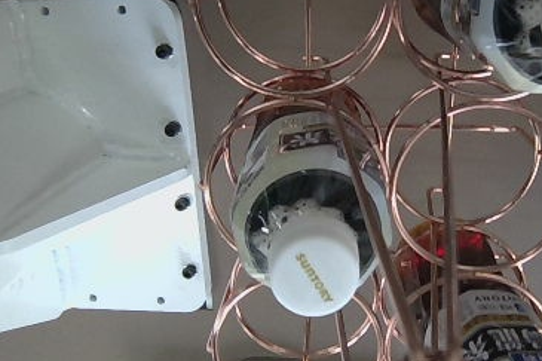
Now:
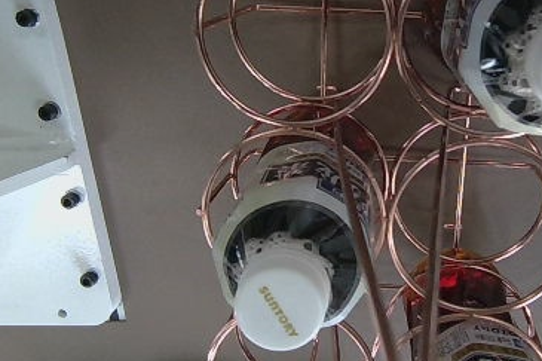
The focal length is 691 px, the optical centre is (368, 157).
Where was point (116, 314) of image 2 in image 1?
[206, 303]
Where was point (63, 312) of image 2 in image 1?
[161, 299]
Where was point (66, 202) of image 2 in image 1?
[178, 205]
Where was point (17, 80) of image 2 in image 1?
[146, 102]
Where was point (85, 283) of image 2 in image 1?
[186, 275]
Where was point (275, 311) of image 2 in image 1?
moved
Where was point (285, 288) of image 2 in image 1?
moved
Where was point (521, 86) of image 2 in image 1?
moved
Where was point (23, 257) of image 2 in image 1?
[132, 251]
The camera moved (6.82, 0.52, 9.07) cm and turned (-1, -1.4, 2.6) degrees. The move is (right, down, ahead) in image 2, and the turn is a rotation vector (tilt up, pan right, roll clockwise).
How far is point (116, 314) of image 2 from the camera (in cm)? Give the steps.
In image 1: (206, 303)
Lens distortion: small
Without the rotation = (206, 303) rotated by (1, 1.4, -2.6) degrees = (231, 296)
Shift in x = 231 - 116 = 115 px
Pixels from centre = 231 - 368 = -137 px
Depth = (focal length * move right - pixels from centre * move ahead) / shift = (691 * 6.82 - (-137) * 9.07) / 115 = (4712.62 - (-1242.59)) / 115 = 5955.21 / 115 = 51.8 cm
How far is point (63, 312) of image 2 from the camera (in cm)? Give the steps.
In image 1: (161, 299)
Lens distortion: small
Without the rotation = (161, 299) rotated by (1, 1.4, -2.6) degrees = (186, 294)
Shift in x = 186 - 63 = 123 px
Pixels from centre = 186 - 368 = -182 px
Depth = (focal length * move right - pixels from centre * move ahead) / shift = (691 * 6.82 - (-182) * 9.07) / 123 = (4712.62 - (-1650.74)) / 123 = 6363.36 / 123 = 51.7 cm
